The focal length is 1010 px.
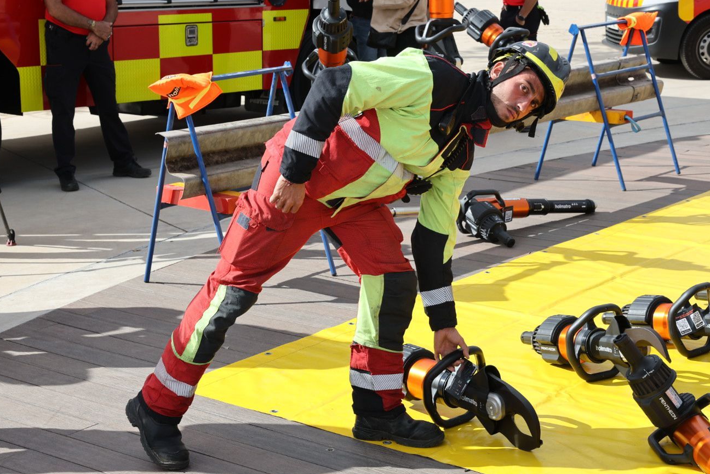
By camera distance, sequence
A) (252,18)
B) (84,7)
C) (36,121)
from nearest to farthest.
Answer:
(84,7), (252,18), (36,121)

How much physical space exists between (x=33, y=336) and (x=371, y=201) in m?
2.04

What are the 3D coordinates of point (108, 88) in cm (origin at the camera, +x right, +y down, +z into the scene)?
(-190, -114, 778)

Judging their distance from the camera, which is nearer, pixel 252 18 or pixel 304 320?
pixel 304 320

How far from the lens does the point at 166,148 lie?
531cm

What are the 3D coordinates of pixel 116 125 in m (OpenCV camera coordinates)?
(-1.87, -0.87, 7.94)

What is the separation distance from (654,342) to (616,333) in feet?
0.46

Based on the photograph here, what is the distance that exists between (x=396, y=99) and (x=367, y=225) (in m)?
0.50

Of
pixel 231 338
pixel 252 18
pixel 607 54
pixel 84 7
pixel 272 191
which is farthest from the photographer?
pixel 607 54

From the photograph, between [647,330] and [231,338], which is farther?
[231,338]

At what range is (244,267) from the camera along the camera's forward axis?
3326 mm

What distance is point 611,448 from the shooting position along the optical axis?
3.54 meters

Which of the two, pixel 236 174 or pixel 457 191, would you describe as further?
pixel 236 174

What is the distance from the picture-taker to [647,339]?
3.69m

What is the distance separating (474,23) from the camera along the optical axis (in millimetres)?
6633

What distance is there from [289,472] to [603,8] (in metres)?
19.8

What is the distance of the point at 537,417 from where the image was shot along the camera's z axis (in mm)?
3416

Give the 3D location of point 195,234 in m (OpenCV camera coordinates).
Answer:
(-1.04, -0.02, 6.56)

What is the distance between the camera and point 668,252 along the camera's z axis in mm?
5940

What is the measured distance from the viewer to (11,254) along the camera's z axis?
612 centimetres

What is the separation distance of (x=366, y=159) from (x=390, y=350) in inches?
28.0

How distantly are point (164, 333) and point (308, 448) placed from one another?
1.39 metres

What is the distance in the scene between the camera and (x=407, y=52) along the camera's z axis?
11.2 ft
